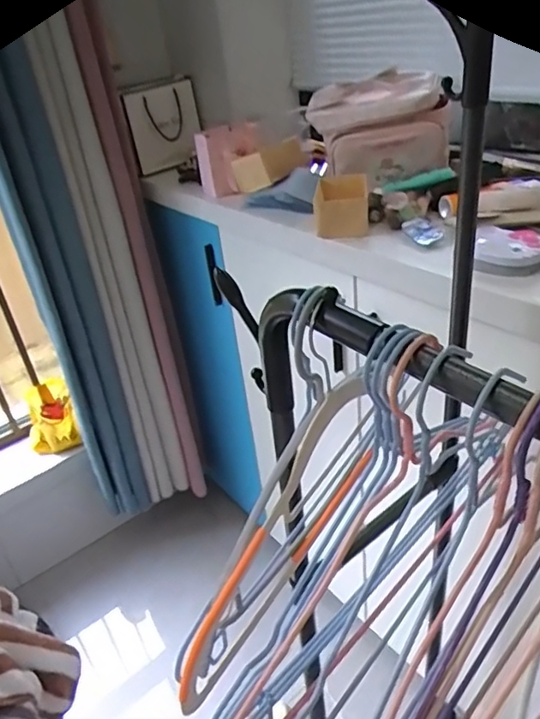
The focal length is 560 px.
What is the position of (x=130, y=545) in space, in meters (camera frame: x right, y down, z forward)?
(-0.488, 0.654, 1.980)

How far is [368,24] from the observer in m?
1.205

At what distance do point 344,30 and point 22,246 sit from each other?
2.733ft

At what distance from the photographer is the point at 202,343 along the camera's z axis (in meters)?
1.671

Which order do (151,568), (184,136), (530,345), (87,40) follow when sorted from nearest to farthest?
1. (530,345)
2. (87,40)
3. (184,136)
4. (151,568)

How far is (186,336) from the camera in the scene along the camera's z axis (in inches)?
64.52

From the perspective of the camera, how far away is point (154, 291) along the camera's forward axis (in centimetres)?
150.6

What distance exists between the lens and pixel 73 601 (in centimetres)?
197.6

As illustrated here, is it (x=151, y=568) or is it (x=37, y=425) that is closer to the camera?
(x=37, y=425)

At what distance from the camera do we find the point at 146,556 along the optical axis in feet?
6.676

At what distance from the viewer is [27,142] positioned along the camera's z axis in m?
1.126

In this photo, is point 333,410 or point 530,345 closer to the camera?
point 333,410

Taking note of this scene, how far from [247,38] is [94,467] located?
4.202 feet

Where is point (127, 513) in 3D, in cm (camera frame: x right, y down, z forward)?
(-47.4, 51.4, 187.4)

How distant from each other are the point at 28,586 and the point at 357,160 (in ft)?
5.447

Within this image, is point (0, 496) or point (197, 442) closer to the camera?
point (0, 496)

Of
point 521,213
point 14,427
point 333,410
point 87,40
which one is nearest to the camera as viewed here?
point 333,410

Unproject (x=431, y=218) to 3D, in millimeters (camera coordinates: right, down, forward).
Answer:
(268, -234, 937)

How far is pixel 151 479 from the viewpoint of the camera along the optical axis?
1.834 meters

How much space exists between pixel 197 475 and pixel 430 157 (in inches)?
51.20

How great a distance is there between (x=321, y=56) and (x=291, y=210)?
432 mm

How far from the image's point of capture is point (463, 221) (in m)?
0.603

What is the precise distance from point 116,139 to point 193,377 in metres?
0.744
